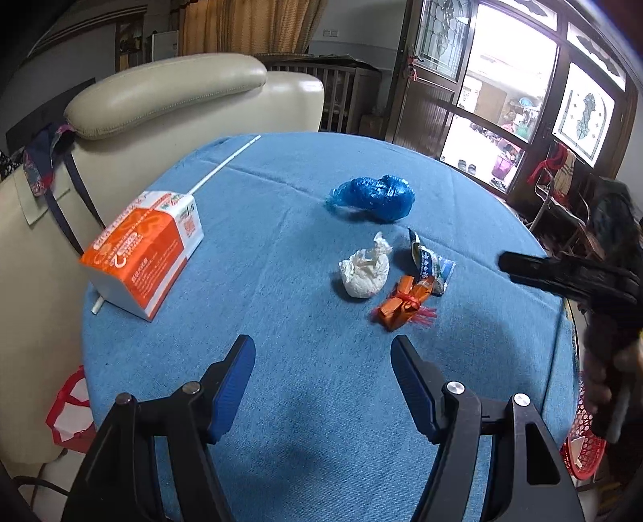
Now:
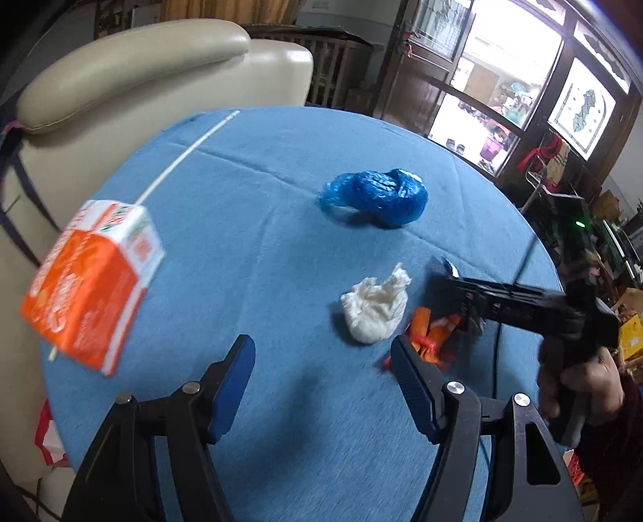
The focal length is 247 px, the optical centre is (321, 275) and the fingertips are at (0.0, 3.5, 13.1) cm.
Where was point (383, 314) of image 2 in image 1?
[370, 272]
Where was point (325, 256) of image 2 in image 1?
[329, 241]
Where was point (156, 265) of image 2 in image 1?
[196, 243]
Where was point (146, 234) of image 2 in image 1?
[192, 216]
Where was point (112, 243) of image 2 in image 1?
[169, 216]
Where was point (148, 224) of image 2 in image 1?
[194, 209]
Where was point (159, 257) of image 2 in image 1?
[199, 238]
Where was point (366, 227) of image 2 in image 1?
[364, 222]
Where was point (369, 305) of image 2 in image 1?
[360, 268]
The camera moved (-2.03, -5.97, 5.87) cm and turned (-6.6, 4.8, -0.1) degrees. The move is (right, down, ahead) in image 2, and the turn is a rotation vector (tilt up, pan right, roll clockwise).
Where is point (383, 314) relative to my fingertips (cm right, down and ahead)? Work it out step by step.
In image 1: (370, 272)
Lens distortion: small
With the camera's turn undone = (370, 272) rotated by (6.6, -4.8, 0.1) degrees = (349, 244)
Parallax in y = 244 - 314 = -70 px
Pixels from centre = 244 - 275 = -31 px
Depth = (focal length * move down - pixels from centre * move ahead) / parallax = (247 * (-5.97) - (-31) * 5.87) / (-70) = (-1474.59 - (-181.97)) / (-70) = -1292.62 / (-70) = 18.5 cm
Right of the camera ~ 4.8 cm
Down from the camera ~ 3.0 cm
From the fingertips = (right, down, depth) - fingertips = (4.8, 3.0, 18.5) - (0.0, 3.5, 13.1) = (4.8, -0.5, 5.4) cm
Between the fingers? no
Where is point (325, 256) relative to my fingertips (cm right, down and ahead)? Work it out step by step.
In image 1: (329, 241)
Lens distortion: small
With the camera's turn undone = (329, 241) rotated by (6.6, -4.8, 0.1) degrees = (308, 211)
Parallax in y = 211 - 256 = -45 px
Pixels from centre = 211 - 275 = -64 px
Depth = (focal length * move down - pixels from centre * move ahead) / parallax = (247 * (-5.97) - (-64) * 5.87) / (-45) = (-1474.59 - (-375.68)) / (-45) = -1098.91 / (-45) = 24.4 cm
Right of the camera = (x - centre x) * depth / focal length = (325 - 321) * 24.4 / 247 = 0.4 cm
Down from the camera = (y - centre y) * depth / focal length = (256 - 275) * 24.4 / 247 = -1.9 cm
From the fingertips = (right, down, depth) - fingertips = (0.4, -1.9, 24.4) - (0.0, 3.5, 13.1) = (0.4, -5.4, 11.3) cm
Between the fingers? no
